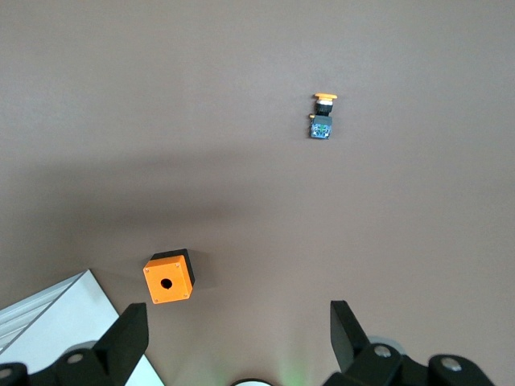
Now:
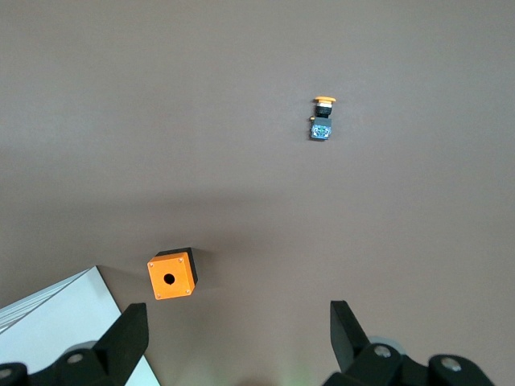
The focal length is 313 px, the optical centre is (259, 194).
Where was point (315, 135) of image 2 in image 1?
[314, 134]
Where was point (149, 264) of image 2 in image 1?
[145, 269]
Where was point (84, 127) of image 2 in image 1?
[66, 126]
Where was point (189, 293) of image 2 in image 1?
[187, 296]
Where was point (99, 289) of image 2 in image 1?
[94, 293]
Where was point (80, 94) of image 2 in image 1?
[60, 90]
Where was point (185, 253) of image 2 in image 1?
[181, 257]
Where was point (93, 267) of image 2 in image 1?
[87, 271]
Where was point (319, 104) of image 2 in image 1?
[320, 101]
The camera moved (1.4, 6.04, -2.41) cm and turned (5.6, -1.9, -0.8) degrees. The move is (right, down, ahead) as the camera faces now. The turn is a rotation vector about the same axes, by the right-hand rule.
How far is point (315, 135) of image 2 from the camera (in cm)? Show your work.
Same point in image 1: (314, 134)
Lens distortion: small
Corrected for the turn = (314, 134) rotated by (-5.6, 1.9, 0.8) degrees = (325, 166)
Parallax in y = 166 - 135 = 31 px
Pixels from centre = 166 - 194 = -28 px
Depth = (focal length * move down - pixels from centre * move ahead) / parallax = (313 * 6.04 - (-28) * (-2.41)) / 31 = (1890.52 - 67.48) / 31 = 1823.04 / 31 = 58.8 cm
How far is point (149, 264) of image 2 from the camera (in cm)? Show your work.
Same point in image 1: (145, 269)
Lens distortion: small
Corrected for the turn = (145, 269) rotated by (-5.6, 1.9, 0.8) degrees = (152, 300)
Parallax in y = 300 - 264 = 36 px
Pixels from centre = 300 - 194 = 106 px
Depth = (focal length * move down - pixels from centre * move ahead) / parallax = (313 * 6.04 - 106 * (-2.41)) / 36 = (1890.52 - (-255.46)) / 36 = 2145.98 / 36 = 59.6 cm
